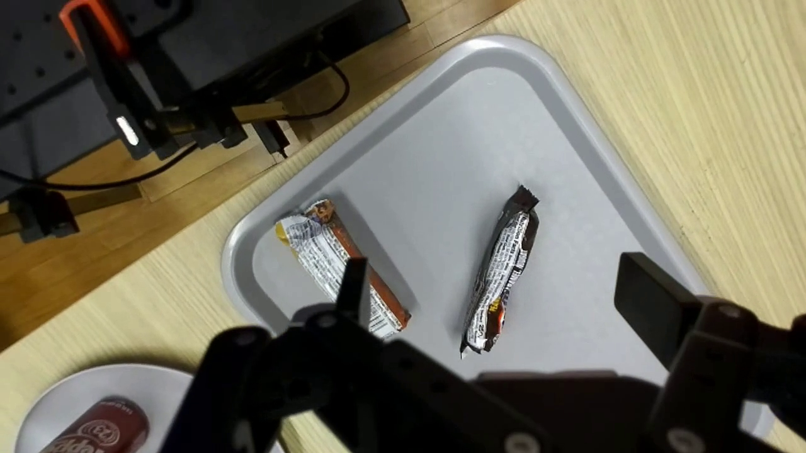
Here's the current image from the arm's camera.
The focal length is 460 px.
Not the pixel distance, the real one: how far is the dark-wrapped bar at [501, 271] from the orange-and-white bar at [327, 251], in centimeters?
13.0 centimeters.
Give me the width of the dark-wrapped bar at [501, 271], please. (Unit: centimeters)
2.8 centimeters.
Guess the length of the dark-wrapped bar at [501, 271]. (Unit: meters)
0.130 meters.
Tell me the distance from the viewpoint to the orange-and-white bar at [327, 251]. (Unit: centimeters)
34.1 centimeters.
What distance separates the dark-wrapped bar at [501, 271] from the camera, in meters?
0.344 meters.
